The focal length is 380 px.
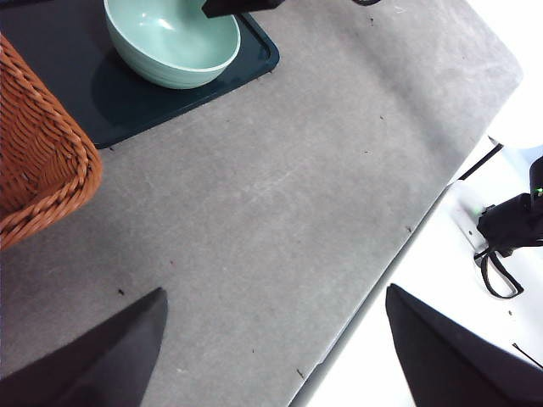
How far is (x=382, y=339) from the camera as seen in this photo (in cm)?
37.7

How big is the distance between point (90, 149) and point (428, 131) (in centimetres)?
46.2

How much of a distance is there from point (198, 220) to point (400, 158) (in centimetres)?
29.3

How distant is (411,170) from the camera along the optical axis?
50.5 centimetres

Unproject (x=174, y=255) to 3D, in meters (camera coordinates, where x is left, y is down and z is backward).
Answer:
(0.085, 0.042, -0.316)

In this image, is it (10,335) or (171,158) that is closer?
(10,335)

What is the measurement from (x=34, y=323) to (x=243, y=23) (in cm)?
38.5

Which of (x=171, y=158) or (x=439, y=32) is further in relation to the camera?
(x=439, y=32)

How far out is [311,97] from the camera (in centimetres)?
47.3

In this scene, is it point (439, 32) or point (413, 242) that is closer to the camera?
point (413, 242)

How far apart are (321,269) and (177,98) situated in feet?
0.715

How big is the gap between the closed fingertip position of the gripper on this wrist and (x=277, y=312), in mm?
225

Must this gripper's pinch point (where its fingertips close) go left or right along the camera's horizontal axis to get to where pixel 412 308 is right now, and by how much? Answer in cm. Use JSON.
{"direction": "right", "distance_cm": 3.5}

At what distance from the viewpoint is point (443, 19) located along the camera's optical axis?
73.5 centimetres

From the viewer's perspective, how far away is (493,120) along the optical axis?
0.664 metres

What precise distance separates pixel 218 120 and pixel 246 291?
175mm

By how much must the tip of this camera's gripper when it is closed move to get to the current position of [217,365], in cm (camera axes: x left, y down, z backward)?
(4.7, 9.5, -17.5)

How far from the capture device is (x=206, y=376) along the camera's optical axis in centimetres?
29.1

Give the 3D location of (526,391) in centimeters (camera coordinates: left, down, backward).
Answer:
(-4.4, 3.3, -6.8)

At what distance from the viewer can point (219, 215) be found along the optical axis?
35.0 cm

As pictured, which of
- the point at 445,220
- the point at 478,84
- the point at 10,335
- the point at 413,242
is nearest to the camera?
the point at 10,335

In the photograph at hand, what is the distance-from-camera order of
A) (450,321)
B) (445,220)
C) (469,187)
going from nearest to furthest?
1. (450,321)
2. (445,220)
3. (469,187)

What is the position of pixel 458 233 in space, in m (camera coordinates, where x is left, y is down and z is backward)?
(-0.232, 0.038, -0.497)

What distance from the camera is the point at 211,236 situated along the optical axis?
1.109ft

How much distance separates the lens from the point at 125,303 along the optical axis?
0.938ft

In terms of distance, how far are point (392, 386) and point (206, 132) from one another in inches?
11.78

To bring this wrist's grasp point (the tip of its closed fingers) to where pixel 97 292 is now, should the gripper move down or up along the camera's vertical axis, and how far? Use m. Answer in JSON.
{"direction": "down", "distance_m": 0.034}
